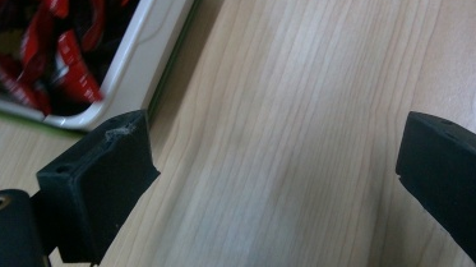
How long would the red packet @ x=74, y=82 be if I held it up to a ruler? Tell me briefly. Approximately 2.6 cm.
the depth at the red packet @ x=74, y=82? Tell me briefly. It's 11.5 cm away.
